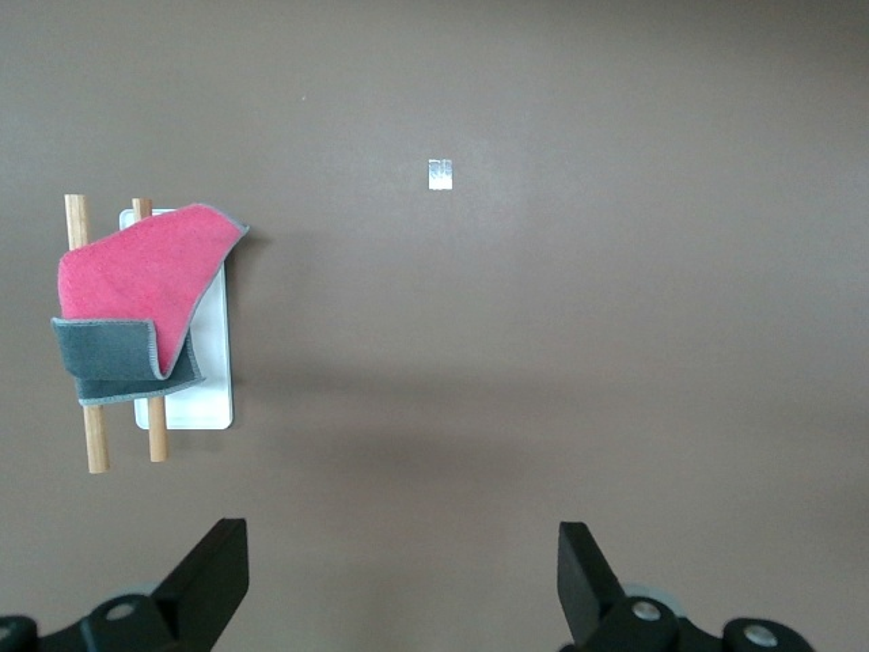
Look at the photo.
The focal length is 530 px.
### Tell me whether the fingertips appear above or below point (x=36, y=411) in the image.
Below

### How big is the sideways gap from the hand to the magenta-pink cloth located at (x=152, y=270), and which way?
0.243 m to the left

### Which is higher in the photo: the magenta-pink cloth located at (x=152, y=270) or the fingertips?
The magenta-pink cloth located at (x=152, y=270)

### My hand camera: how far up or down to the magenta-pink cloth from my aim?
0.090 m up

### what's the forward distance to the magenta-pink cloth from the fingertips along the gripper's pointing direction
Around 0.306 m

